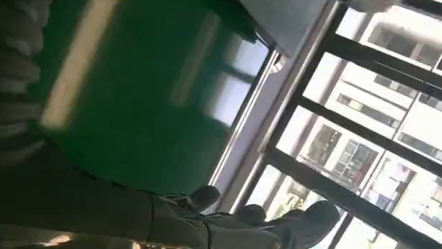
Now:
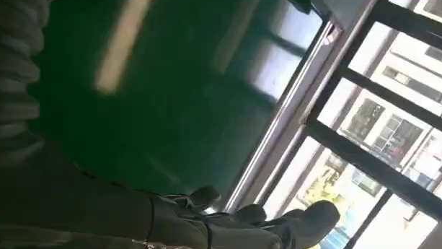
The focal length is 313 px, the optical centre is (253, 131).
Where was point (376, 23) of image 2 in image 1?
[326, 54]
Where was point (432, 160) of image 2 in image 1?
[389, 181]
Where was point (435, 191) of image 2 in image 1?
[394, 211]
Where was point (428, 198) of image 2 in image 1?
[387, 218]
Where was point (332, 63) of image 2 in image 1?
[287, 92]
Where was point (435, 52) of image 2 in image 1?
[382, 80]
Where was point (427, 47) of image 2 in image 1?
[374, 75]
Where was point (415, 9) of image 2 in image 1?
[360, 41]
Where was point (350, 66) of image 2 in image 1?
[304, 95]
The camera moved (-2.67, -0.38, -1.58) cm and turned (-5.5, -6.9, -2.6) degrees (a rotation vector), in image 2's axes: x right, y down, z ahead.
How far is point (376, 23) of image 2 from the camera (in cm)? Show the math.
Same point in image 1: (326, 54)
Lens distortion: small
Without the rotation = (326, 54) rotated by (5.5, 6.9, 2.6) degrees = (374, 22)
Parallax in x = 374 - 376 = -2 px, too small to triangulate
Depth ≈ 305.3 cm
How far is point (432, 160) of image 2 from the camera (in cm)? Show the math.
Same point in image 1: (389, 181)
Lens distortion: small
Without the rotation = (389, 181) rotated by (5.5, 6.9, 2.6) degrees = (433, 160)
Parallax in x = 433 - 432 = 1 px, too small to triangulate
Depth ≈ 284.1 cm
